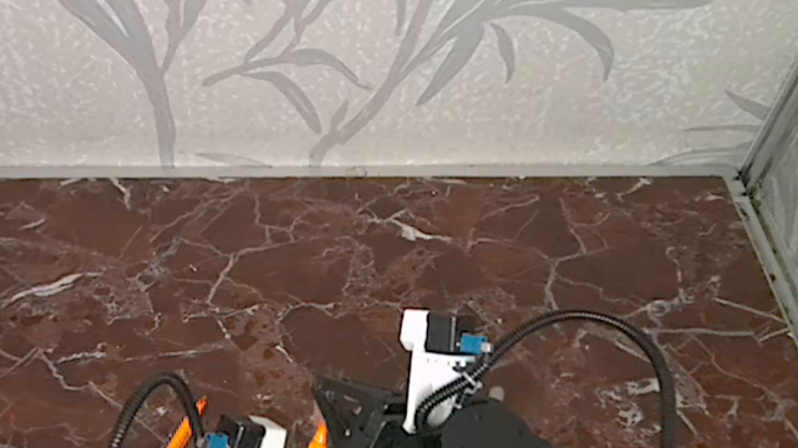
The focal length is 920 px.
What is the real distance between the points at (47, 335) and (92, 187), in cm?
24.1
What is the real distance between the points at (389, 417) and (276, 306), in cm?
44.7
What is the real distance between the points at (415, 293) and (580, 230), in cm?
24.6
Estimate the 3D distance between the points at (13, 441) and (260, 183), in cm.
46.4
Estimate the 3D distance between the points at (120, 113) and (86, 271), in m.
0.225
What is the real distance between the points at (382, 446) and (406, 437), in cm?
1.9
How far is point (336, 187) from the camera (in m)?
1.232
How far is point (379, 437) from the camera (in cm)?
66.1
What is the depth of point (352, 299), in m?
1.111
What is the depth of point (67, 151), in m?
1.259
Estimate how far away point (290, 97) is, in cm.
119.2
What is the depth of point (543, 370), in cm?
104.8
